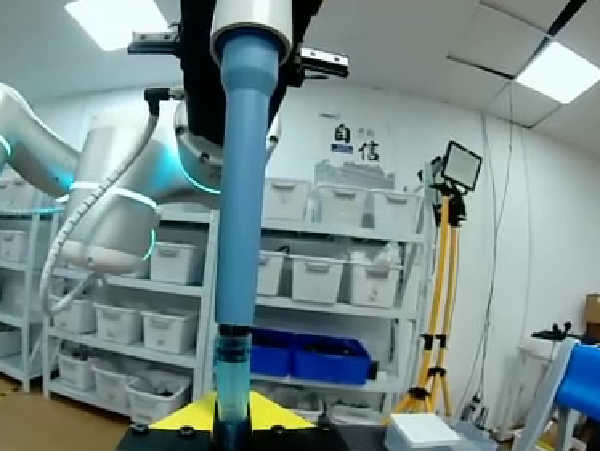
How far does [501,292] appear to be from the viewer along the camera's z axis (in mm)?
2341

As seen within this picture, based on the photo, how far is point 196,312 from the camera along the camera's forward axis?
203.5cm

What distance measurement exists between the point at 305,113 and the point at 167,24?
1216 millimetres

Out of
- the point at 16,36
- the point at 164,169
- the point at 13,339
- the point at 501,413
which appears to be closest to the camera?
the point at 164,169

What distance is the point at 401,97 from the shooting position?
8.509 feet

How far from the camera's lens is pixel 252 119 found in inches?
3.33

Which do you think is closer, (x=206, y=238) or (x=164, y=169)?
(x=164, y=169)

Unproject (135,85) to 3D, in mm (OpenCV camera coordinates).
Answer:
(-1404, -1317, 2620)

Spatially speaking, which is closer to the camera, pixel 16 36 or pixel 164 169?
pixel 164 169

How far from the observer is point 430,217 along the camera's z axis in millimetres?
1911

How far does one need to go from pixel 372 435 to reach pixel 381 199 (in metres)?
1.457

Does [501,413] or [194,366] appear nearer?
[194,366]

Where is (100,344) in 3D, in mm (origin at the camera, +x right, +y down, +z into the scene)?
(-1210, 713, 1716)

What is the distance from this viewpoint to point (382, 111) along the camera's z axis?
2566 mm

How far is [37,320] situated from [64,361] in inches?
19.40

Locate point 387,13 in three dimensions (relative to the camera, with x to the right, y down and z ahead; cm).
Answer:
(58.9, -129.0, 172.9)

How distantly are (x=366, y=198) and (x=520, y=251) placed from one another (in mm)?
1590

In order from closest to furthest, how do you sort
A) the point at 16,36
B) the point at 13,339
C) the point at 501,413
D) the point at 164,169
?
1. the point at 164,169
2. the point at 16,36
3. the point at 13,339
4. the point at 501,413

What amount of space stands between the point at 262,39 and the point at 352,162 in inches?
97.03

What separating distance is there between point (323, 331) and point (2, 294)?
2901 millimetres

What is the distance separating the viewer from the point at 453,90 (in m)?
2.411

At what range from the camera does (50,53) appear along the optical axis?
1939mm

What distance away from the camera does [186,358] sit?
172.8cm
